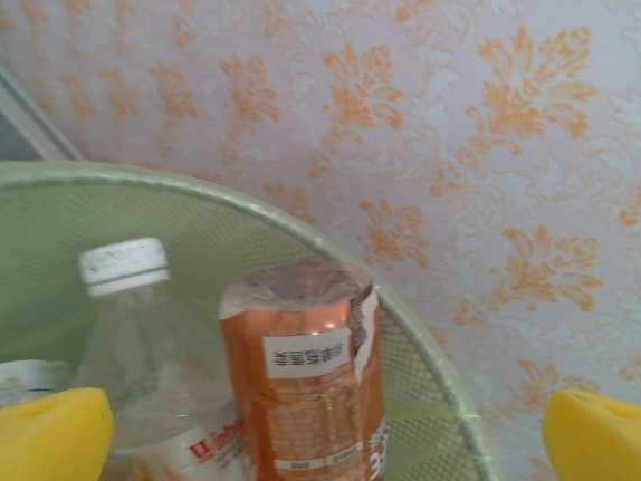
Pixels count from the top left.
Q: The surface at [432, 67] is less than 40 cm from camera, true?
A: yep
Q: The surface at [450, 51] is less than 40 cm from camera, true?
A: yep
Q: The surface at [238, 122] is less than 20 cm from camera, true?
A: nope
Q: The surface at [486, 151] is less than 10 cm from camera, true?
A: nope
Q: The surface at [605, 38] is less than 8 cm from camera, true?
A: nope
Q: The surface at [37, 182] is less than 7 cm from camera, true?
A: nope
Q: What depth would a depth sensor at the camera report for the surface at [153, 137], in cm?
A: 42.0 cm
Q: Tell me the distance between the surface at [450, 51] and the surface at [605, 38]. Measure in cm.
A: 6.3 cm
